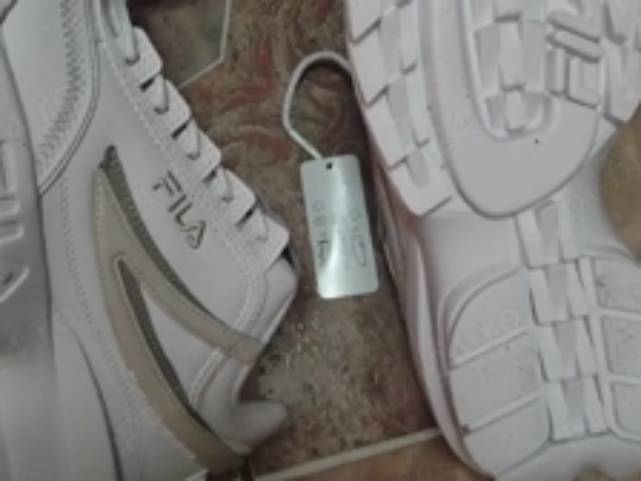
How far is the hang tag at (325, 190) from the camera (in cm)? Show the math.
Endpoints: (309, 54), (345, 298)
Real size ≈ 10.8 cm
Size in pixels = √((345 − 309)² + (298 − 54)²) = 247 px
Focal length ≈ 920 px
Depth = focal length × real size / size in pixels = 920 × 10.8 / 247 = 40.2 cm
